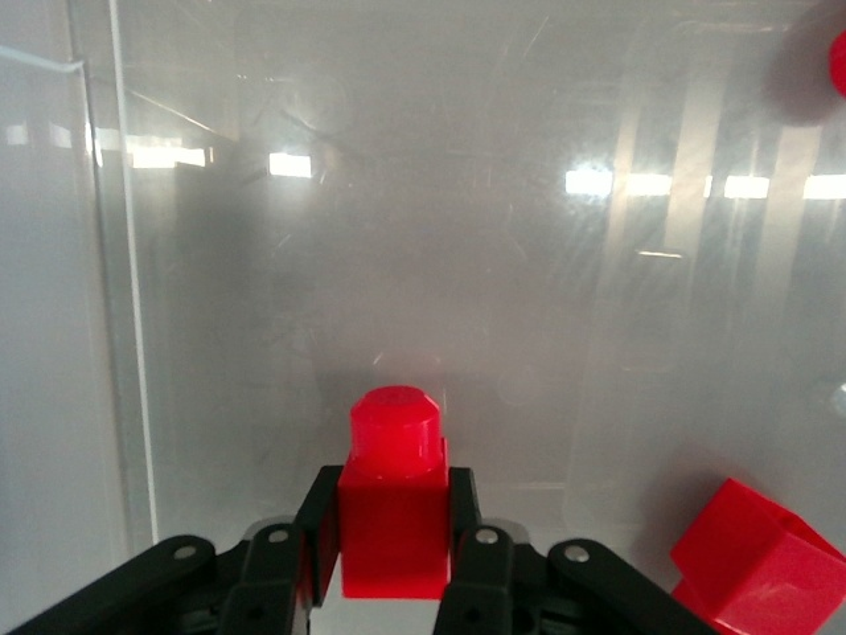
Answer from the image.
(1) What's the biggest dimension of the red block at pixel (391,509)?
Solution: 6.0 cm
(2) Measure the width of the red block at pixel (391,509) from the image.
Solution: 3.1 cm
(3) What's the range from the camera to the red block at pixel (391,509)?
Solution: 14.2 cm
